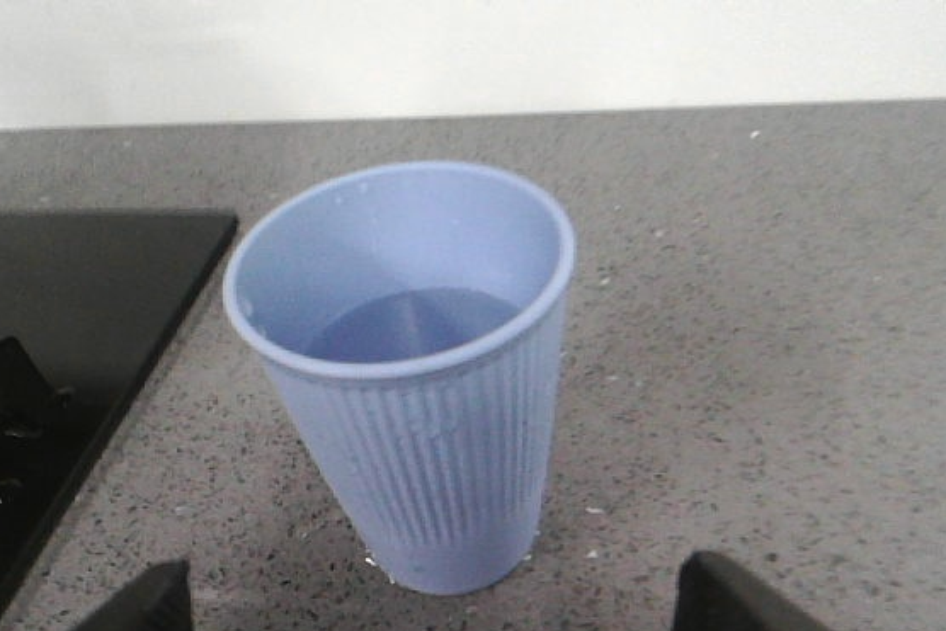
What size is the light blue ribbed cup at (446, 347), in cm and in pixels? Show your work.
True size ≈ 10.5 cm
Opposite edges: (344, 178), (540, 504)
Size in pixels = √((540 − 344)² + (504 − 178)²) = 380 px
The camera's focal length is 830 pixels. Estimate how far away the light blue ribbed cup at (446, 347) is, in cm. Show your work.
Distance from the camera = focal length × true size / size in pixels = 830 × 10.5 / 380 = 22.9 cm
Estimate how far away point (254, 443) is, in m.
0.306
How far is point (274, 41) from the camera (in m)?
0.450
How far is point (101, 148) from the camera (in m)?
0.486
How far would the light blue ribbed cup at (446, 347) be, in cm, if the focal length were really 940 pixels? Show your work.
Distance from the camera = focal length × true size / size in pixels = 940 × 10.5 / 380 = 26.0 cm
